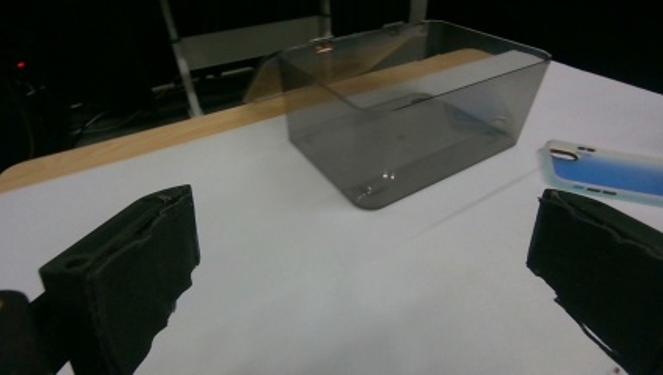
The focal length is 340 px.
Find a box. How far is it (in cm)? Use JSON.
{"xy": [408, 94], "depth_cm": 48.7}
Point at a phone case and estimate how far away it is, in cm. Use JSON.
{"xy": [604, 172], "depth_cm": 34.4}
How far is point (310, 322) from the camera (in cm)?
22.6
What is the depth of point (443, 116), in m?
0.28
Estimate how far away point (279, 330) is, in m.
0.22
